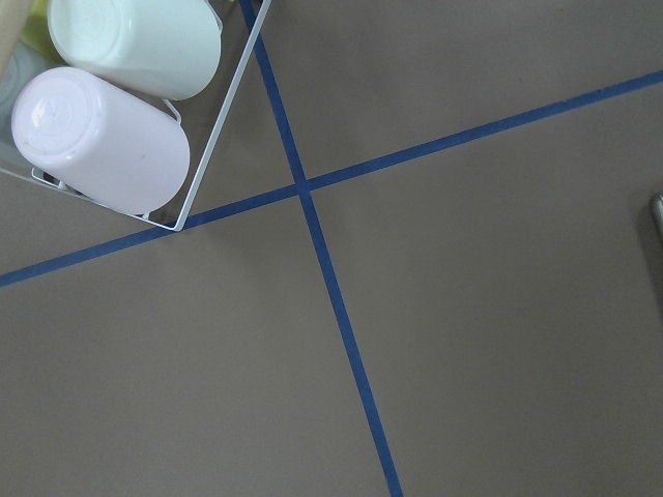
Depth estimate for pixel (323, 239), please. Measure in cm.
~41 centimetres.

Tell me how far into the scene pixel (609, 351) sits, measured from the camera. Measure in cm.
~40 centimetres.

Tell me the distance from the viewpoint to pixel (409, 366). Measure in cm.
~40 centimetres.

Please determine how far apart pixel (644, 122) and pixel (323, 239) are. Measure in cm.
~29 centimetres.

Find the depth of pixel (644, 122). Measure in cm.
~41 centimetres.

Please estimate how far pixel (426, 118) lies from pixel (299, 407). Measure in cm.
~27 centimetres.

